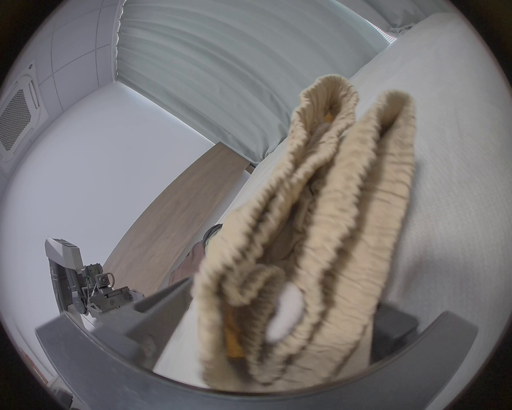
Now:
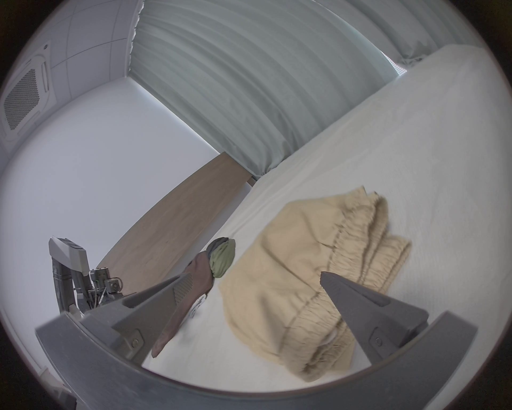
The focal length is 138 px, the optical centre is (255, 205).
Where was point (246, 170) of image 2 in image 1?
[243, 158]
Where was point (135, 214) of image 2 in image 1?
[135, 212]
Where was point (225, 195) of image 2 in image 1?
[224, 185]
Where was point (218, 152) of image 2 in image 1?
[213, 143]
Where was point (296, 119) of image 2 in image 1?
[289, 99]
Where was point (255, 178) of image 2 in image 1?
[253, 165]
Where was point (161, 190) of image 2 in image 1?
[158, 187]
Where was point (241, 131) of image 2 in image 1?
[234, 118]
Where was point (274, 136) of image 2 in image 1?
[268, 119]
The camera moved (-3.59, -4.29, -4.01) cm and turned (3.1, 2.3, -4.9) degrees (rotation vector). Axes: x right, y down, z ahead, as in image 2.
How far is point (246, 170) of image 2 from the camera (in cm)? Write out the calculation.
Same point in image 1: (243, 158)
Lens distortion: small
Without the rotation = (243, 158) rotated by (-3.1, -2.3, 4.9) degrees = (241, 165)
Shift in x = 241 - 246 = -5 px, too small to triangulate
Depth by eye: about 137.6 cm
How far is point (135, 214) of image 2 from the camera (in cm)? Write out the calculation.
Same point in image 1: (135, 212)
Lens distortion: too large to triangulate
Depth by eye: about 80.6 cm
